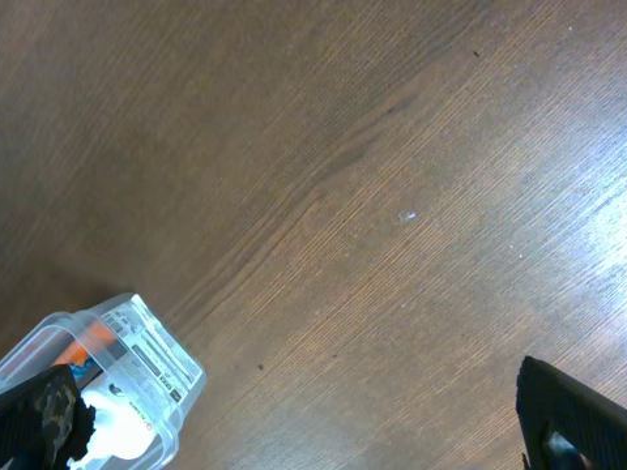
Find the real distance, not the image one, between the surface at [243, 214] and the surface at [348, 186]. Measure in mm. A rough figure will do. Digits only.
89
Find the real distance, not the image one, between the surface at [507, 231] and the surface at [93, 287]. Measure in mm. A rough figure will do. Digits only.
358
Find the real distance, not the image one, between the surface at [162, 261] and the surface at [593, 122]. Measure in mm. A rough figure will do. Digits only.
349
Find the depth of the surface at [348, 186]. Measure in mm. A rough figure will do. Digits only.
335
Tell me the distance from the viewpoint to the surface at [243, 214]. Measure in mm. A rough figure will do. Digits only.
350
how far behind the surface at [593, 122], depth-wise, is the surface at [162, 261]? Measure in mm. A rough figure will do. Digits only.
58
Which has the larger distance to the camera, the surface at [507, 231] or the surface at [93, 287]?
surface at [93, 287]
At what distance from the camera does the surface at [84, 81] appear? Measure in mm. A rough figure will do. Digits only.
345
